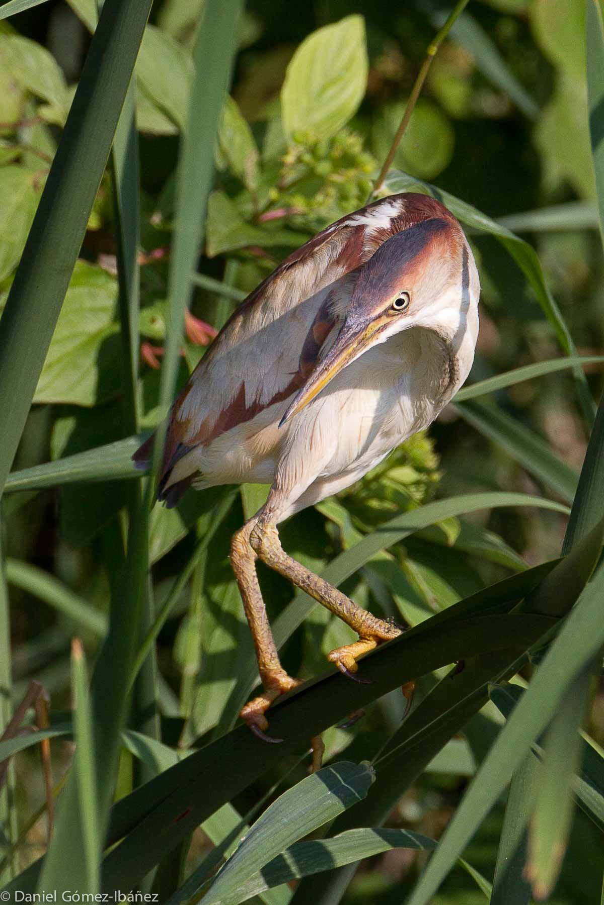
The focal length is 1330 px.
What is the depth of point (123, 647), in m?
0.239
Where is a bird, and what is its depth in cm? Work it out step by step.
Location: (323, 396)
Edge pixels: (242, 718), (409, 193)
Size in the image = sqrt((409 - 242)**2 + (718 - 193)**2) = 551 px
Physical size ~ 15.0 cm
Distance = focal length * physical size / size in the image = 1330 * 15.0 / 551 = 36.2 cm
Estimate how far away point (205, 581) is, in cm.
40.1
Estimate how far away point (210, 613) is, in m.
0.399
